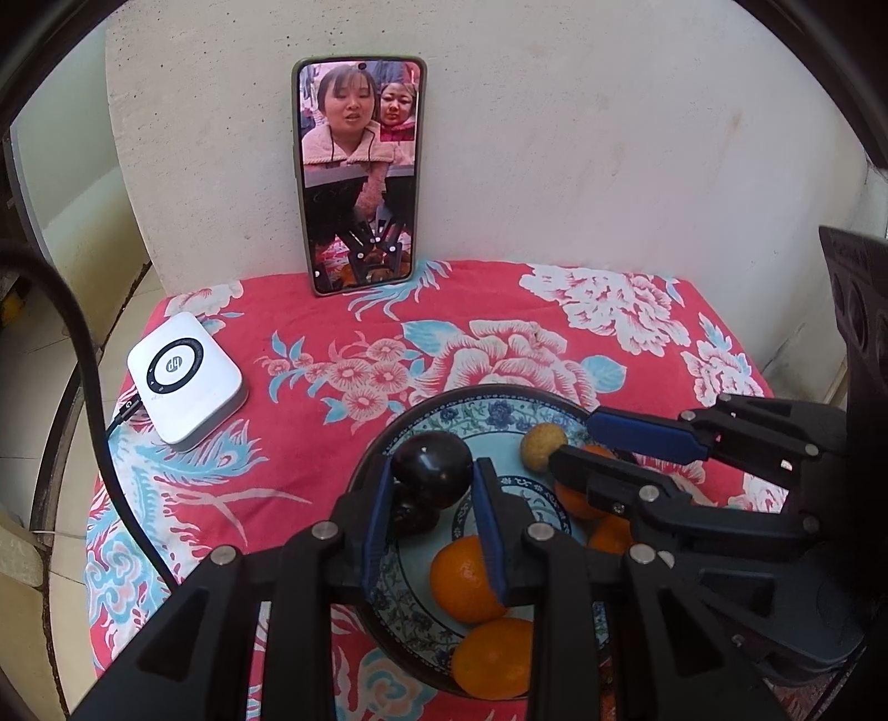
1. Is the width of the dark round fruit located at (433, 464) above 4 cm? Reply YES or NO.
NO
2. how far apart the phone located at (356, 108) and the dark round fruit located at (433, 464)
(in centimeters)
18.7 cm
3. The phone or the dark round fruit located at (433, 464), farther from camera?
the phone
